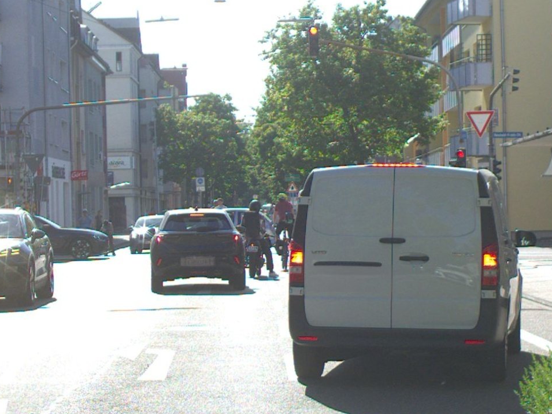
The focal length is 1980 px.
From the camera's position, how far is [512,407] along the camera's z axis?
15.6 m

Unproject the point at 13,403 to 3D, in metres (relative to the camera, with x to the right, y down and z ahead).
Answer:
(-2.15, 1.60, 16.19)

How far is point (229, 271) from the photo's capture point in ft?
120

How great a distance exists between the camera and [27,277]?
32274 millimetres

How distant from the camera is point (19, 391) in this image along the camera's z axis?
56.5 ft

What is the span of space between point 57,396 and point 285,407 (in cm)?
218

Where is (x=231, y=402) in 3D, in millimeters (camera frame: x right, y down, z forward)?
(-358, 1566, 15991)

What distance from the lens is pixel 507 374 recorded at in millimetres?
16969

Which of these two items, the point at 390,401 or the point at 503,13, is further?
the point at 503,13

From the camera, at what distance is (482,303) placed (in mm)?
16330

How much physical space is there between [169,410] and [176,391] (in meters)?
1.54

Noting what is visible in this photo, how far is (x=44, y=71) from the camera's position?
7895 cm

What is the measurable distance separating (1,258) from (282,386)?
15.7m

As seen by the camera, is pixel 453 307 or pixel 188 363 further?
pixel 188 363

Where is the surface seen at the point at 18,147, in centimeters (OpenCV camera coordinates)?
(-1010, -235, 7780)

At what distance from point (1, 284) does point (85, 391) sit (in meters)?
15.8

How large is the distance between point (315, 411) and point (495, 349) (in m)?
1.81

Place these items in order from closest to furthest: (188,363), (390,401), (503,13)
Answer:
(390,401)
(188,363)
(503,13)

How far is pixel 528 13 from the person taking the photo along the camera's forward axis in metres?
79.0

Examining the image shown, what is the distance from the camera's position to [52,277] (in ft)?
109

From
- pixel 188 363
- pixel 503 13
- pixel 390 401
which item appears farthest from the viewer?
pixel 503 13

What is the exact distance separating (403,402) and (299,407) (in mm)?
948
